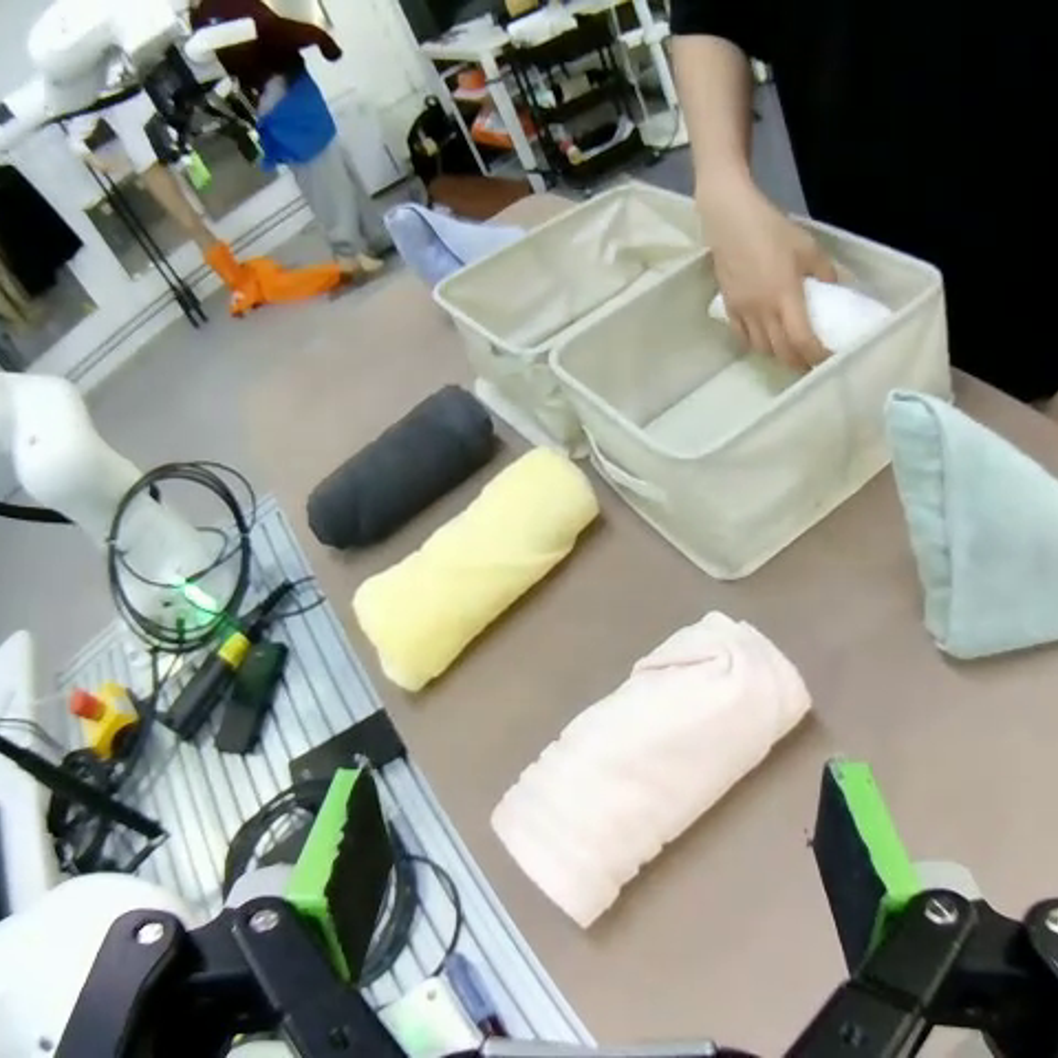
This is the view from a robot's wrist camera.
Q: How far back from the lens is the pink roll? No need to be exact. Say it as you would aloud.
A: forty-seven centimetres
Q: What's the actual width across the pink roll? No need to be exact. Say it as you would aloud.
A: ten centimetres
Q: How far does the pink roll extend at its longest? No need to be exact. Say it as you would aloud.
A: twenty-one centimetres
